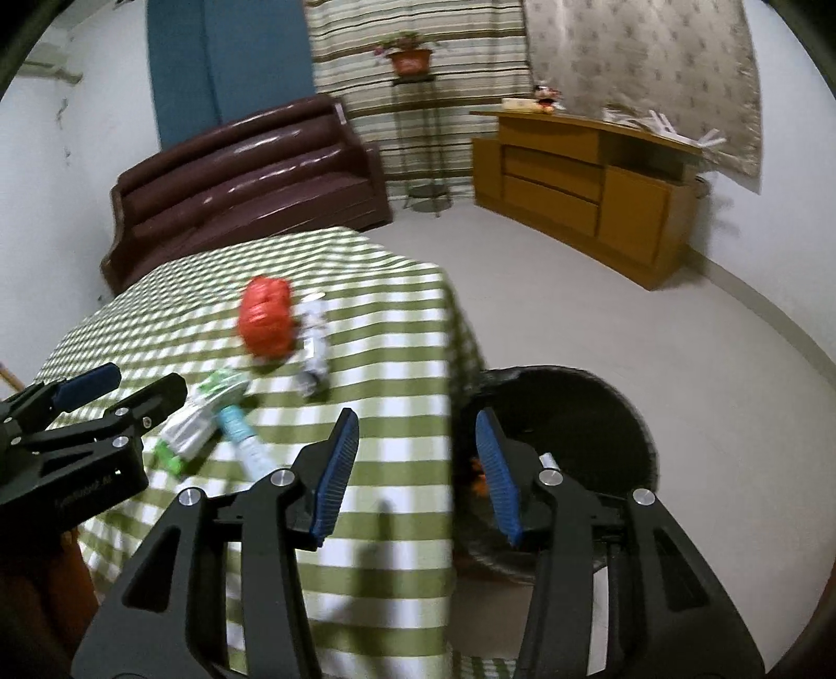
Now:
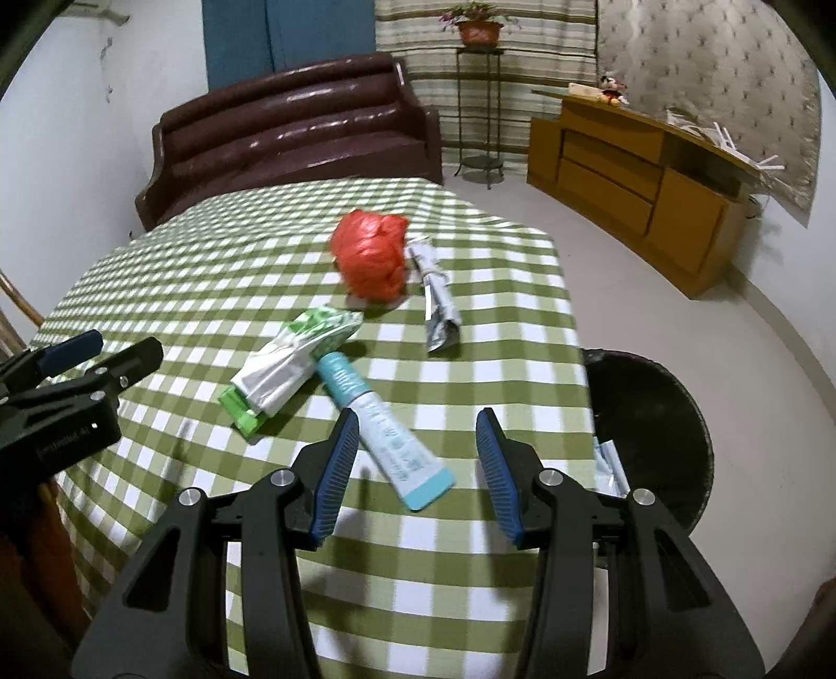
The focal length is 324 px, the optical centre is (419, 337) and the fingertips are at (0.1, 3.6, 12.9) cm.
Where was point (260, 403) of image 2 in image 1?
[178, 450]
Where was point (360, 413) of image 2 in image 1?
[243, 453]
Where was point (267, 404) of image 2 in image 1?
[183, 450]
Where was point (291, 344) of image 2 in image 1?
[197, 403]
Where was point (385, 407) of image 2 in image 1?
[264, 447]
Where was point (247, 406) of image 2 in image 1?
[173, 453]
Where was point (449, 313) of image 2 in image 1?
[312, 364]
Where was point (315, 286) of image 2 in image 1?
[230, 349]
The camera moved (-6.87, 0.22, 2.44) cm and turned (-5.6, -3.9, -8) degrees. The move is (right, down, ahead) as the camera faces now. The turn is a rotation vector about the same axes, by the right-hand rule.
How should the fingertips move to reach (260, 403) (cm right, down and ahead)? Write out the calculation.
Match in image 1: (178, 450)
Lens distortion: too large to triangulate
Depth ≈ 14.3 cm
Right of the camera ≈ -7.8 cm
Down from the camera ≈ 3.3 cm
From the fingertips = (right, down, depth) − fingertips = (-7.8, 3.3, 14.3) − (0.1, 3.6, 12.9) = (-7.9, -0.3, 1.4) cm
Between the fingers? no
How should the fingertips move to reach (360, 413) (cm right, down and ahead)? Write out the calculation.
Match in image 1: (243, 453)
Lens distortion: too large to triangulate
Depth ≈ 14.3 cm
Right of the camera ≈ -2.7 cm
Down from the camera ≈ 3.5 cm
From the fingertips = (right, down, depth) − fingertips = (-2.7, 3.5, 14.3) − (0.1, 3.6, 12.9) = (-2.8, -0.1, 1.4) cm
Between the fingers? maybe
